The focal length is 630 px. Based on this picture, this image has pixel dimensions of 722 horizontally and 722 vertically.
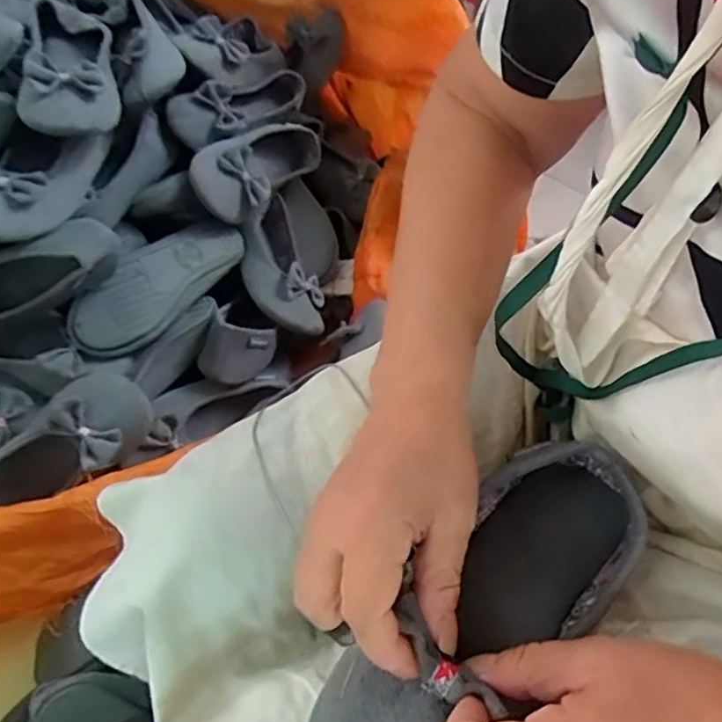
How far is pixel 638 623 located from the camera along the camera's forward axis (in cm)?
32.3

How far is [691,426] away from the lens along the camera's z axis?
0.25 m

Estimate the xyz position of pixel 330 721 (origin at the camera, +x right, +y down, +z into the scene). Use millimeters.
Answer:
(-13, 160, 275)

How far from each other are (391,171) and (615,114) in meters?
0.78

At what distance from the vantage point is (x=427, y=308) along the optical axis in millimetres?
338

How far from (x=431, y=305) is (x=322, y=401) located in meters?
0.11

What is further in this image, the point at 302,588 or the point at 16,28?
the point at 16,28

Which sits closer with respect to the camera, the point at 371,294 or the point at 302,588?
the point at 302,588

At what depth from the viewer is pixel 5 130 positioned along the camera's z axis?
751 mm

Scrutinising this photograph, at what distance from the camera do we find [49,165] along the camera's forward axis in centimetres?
75.0

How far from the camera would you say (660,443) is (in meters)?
0.28

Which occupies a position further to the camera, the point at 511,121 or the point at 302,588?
the point at 511,121

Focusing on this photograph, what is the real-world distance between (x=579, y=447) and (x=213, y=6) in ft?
3.71

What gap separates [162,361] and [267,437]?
17.83 inches

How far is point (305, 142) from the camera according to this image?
3.013 ft

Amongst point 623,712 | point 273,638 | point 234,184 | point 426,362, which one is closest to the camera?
point 623,712

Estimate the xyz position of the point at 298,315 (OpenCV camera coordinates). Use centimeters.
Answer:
(-8.0, -6.0, 84.3)

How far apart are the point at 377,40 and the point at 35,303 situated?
628mm

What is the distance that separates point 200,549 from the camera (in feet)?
1.18

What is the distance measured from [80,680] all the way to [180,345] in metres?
0.42

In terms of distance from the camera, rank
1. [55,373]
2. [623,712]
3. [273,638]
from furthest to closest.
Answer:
[55,373]
[273,638]
[623,712]

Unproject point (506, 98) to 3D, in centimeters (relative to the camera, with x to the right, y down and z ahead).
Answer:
(8.2, -14.6, 34.7)

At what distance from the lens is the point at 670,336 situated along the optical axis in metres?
0.26
